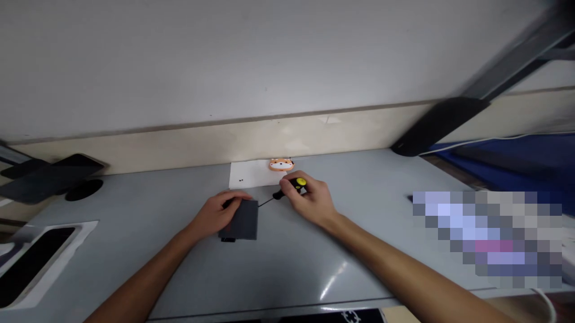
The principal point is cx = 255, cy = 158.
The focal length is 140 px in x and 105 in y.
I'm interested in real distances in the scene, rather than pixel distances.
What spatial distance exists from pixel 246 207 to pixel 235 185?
95 millimetres

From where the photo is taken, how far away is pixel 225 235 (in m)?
0.27

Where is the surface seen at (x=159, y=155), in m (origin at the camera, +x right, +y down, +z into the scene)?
(-0.298, -0.011, 0.435)

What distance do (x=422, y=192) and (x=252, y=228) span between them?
397 mm

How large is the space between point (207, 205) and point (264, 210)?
12.7 cm

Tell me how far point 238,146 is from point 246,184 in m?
0.15

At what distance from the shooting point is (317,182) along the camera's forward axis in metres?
0.23

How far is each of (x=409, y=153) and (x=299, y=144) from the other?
0.34m

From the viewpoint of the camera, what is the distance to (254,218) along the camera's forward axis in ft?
1.00

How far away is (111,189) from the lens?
1.381 feet

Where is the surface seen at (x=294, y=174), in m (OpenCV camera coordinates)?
(0.065, 0.035, 0.237)

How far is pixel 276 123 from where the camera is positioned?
0.35 m

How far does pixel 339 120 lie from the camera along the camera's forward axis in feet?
1.17

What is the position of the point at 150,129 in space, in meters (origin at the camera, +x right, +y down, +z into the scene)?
(-0.255, -0.094, 0.340)

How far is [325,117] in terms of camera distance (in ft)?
1.15

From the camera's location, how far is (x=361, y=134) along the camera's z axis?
0.40 meters

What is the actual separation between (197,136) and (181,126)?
0.200ft

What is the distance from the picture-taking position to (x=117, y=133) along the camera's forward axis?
0.34 meters
